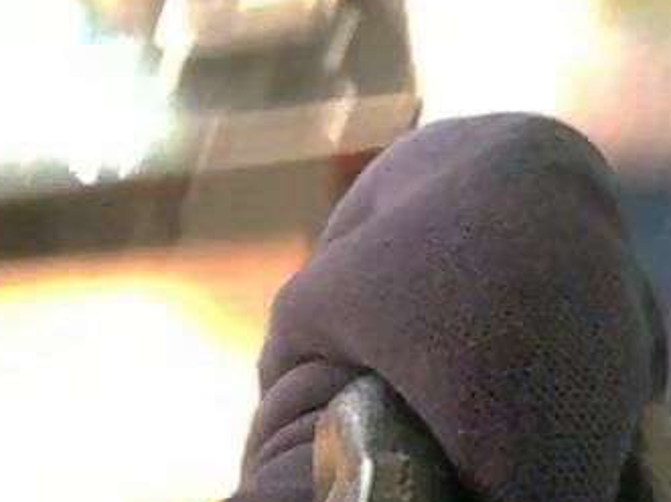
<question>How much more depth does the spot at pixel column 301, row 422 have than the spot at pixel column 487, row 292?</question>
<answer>2.1 centimeters</answer>
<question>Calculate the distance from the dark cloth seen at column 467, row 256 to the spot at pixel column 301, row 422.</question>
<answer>3.0 centimeters</answer>
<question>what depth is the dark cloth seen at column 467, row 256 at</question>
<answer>7.8 centimeters</answer>
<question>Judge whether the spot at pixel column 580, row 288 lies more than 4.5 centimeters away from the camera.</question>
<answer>Yes</answer>
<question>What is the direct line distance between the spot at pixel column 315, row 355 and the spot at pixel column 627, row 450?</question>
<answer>4.0 centimeters</answer>
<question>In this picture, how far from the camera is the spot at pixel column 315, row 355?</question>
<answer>9.6 centimeters</answer>
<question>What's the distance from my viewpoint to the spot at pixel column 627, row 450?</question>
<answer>6.6 centimeters</answer>
